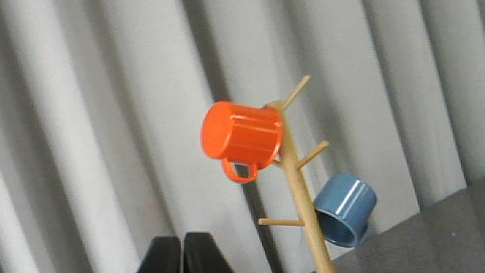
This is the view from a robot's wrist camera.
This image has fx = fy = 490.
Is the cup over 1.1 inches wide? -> yep
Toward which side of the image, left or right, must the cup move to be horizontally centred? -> left
